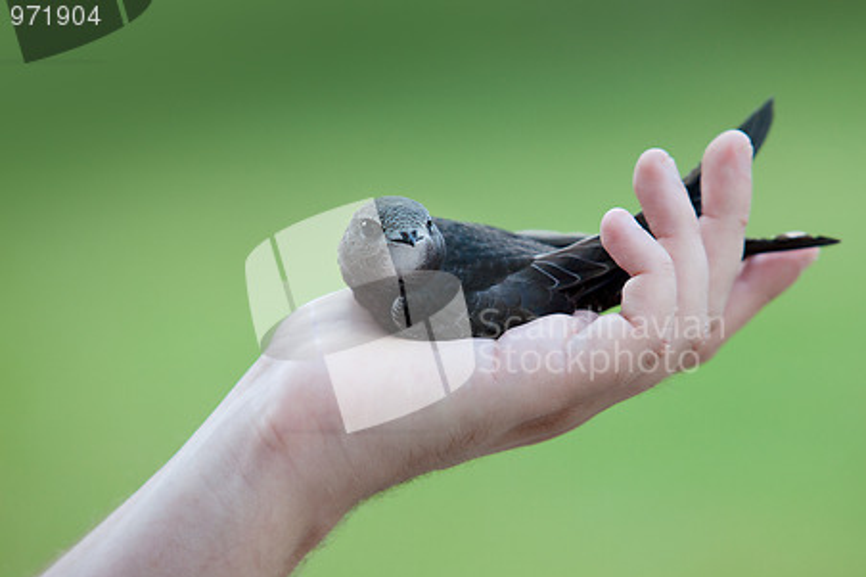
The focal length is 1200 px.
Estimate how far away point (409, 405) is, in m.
0.35
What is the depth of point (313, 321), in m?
0.39
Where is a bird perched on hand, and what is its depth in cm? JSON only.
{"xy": [497, 261], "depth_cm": 40.7}
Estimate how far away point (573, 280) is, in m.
0.40
